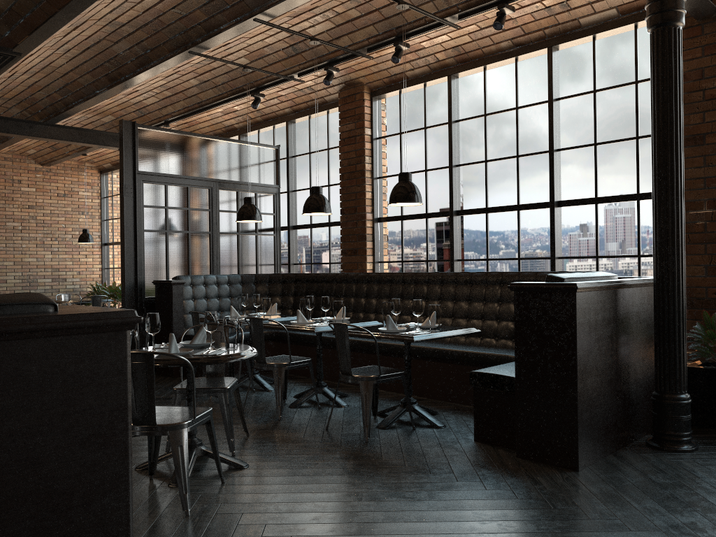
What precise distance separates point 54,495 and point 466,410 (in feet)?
13.9

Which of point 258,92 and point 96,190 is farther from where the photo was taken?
point 96,190

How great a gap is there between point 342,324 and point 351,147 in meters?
3.89

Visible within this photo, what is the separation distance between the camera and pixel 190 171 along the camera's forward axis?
8114 millimetres

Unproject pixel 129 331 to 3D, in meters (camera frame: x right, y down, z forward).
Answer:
(-0.66, 0.18, 1.80)

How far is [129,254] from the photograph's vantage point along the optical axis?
7513mm

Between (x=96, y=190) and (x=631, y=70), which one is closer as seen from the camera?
(x=631, y=70)

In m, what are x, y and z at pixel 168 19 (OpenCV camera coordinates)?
(-1.80, -2.37, 5.89)

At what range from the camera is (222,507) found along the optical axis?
3.29 m

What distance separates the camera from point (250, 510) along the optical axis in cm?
325

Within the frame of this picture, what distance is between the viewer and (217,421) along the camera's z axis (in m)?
5.19

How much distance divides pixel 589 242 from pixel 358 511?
384 centimetres

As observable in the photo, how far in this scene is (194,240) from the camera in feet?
26.7

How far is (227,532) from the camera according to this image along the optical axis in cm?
299

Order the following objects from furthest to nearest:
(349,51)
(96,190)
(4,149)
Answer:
(96,190) > (4,149) > (349,51)

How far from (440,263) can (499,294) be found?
4.42ft

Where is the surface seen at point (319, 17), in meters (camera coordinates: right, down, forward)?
(-0.37, -2.42, 5.98)

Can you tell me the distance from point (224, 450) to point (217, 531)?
4.46ft

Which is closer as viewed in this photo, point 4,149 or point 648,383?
point 648,383

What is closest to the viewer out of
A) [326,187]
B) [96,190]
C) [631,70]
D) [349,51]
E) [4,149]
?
[631,70]

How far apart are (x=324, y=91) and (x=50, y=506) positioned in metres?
7.26

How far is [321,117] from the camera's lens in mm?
8678

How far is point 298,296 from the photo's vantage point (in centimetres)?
806
